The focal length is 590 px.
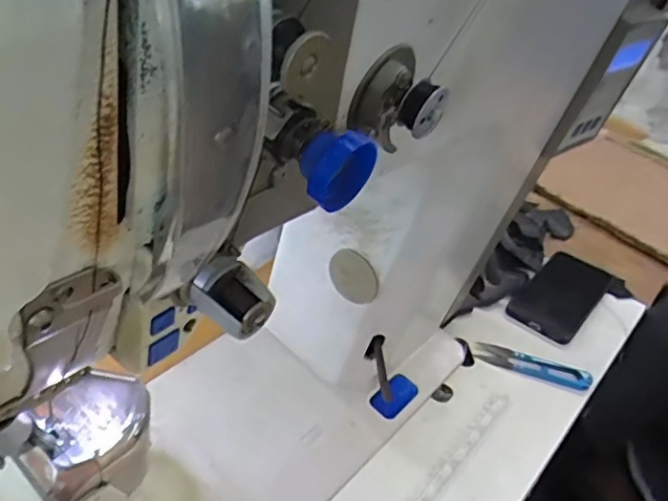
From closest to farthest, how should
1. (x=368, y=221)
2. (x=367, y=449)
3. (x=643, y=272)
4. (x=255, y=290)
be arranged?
1. (x=255, y=290)
2. (x=368, y=221)
3. (x=367, y=449)
4. (x=643, y=272)

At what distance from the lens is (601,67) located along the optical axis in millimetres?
485

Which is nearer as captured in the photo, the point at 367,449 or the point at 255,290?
the point at 255,290

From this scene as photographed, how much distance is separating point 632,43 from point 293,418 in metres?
0.419

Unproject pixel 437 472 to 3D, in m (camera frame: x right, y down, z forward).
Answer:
(0.090, 0.195, 0.518)

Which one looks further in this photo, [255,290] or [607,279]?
[607,279]

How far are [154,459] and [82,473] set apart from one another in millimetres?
179

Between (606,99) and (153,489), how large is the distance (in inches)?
19.09

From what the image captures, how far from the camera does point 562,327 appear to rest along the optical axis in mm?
707

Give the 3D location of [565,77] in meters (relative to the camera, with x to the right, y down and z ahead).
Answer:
(0.262, -0.196, 0.674)

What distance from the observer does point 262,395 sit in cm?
52.4

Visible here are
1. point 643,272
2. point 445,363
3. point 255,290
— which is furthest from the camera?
point 643,272

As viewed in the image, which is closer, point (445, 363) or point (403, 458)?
point (403, 458)

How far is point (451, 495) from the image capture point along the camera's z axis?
0.512 meters

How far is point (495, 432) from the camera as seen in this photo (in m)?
0.563

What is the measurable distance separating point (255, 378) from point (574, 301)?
0.456 meters

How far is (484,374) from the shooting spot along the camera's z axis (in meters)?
0.630

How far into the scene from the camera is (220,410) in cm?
49.9

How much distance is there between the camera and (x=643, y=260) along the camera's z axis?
35.75 inches

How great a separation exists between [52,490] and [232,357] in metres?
0.264

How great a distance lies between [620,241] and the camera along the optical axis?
3.102ft

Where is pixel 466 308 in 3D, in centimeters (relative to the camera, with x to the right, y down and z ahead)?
(16.3, 7.1, 72.5)

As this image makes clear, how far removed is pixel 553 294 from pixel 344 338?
36.8cm
